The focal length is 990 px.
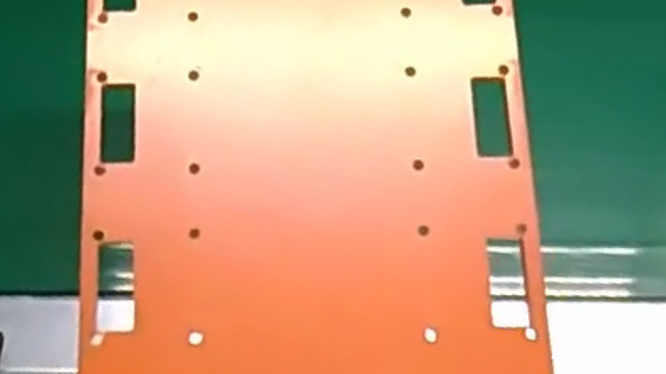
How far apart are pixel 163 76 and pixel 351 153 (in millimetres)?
74

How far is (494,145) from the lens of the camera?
0.365m

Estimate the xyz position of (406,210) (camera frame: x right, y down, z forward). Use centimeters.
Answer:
(2.5, 0.8, 35.5)

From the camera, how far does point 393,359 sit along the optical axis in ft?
1.122

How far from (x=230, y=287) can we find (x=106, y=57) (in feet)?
0.318

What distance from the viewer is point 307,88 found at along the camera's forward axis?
365mm

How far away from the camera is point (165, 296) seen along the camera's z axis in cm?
33.9

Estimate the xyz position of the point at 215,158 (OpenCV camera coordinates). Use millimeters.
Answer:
(-42, -10, 353)

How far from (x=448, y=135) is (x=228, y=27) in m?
0.090

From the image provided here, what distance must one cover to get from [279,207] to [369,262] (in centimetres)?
3.7

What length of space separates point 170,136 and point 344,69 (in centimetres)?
6.9

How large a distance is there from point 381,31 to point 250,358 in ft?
0.426

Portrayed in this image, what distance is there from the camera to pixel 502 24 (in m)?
0.378

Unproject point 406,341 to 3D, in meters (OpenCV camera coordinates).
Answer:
(0.024, 0.052, 0.343)

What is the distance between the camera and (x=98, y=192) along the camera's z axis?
13.54 inches

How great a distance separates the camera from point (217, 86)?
1.183 feet

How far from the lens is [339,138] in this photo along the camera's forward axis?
0.360 m

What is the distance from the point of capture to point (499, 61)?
1.223 feet
